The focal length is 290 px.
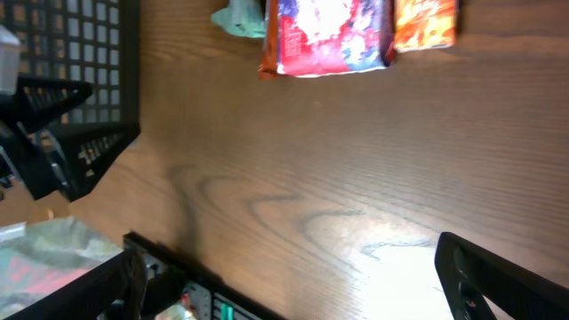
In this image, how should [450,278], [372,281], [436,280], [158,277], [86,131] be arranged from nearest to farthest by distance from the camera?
1. [450,278]
2. [86,131]
3. [436,280]
4. [372,281]
5. [158,277]

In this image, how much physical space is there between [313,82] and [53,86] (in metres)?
0.282

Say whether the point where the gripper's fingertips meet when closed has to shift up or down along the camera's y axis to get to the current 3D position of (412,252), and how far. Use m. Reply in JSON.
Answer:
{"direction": "down", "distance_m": 0.071}

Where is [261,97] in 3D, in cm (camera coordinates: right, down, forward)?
(-2.8, -8.8, 41.2)

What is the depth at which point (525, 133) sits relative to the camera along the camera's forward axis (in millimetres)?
254

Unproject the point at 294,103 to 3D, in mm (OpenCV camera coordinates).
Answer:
(17, -73, 383)

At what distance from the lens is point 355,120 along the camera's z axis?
340 millimetres

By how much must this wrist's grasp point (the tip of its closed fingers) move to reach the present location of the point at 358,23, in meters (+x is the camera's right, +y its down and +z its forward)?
(0.072, -0.161, 0.173)

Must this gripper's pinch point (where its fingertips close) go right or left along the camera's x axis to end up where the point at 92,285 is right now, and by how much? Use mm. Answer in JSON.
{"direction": "left", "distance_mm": 47}

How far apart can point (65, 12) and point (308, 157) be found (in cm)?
44.7

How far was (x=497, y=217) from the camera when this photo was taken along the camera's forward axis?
274mm

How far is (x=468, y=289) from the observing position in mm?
80

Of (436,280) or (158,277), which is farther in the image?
(158,277)

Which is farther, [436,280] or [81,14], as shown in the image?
[81,14]

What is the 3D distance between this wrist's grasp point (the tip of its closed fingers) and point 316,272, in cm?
32.7

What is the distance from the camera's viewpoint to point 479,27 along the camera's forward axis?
264mm

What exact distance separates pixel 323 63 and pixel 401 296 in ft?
0.915

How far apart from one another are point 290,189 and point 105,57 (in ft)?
1.349

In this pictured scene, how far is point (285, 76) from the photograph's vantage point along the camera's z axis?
38.5 cm

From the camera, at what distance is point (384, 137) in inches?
12.74

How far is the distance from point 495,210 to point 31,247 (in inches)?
43.71

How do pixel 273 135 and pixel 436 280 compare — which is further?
pixel 273 135

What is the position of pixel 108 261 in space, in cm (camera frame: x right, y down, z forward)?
(-4.9, 2.9, 8.1)

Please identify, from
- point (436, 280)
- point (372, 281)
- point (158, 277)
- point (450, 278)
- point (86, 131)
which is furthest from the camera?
point (158, 277)

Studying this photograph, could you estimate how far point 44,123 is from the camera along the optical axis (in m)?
0.290

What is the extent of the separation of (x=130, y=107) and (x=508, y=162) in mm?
601

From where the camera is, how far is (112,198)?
0.700 m
